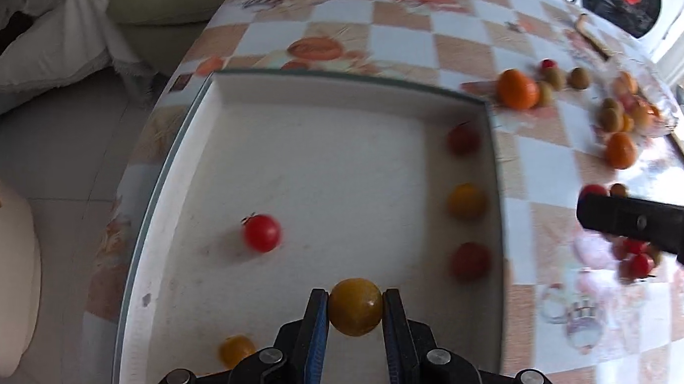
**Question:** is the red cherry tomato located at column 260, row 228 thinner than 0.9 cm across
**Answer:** No

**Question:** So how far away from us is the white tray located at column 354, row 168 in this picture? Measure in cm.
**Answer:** Approx. 20.4 cm

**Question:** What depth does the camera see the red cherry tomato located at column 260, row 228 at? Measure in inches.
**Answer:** Approx. 6.5 in

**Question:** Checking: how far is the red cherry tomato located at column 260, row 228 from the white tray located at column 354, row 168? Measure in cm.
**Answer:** Approx. 7.6 cm

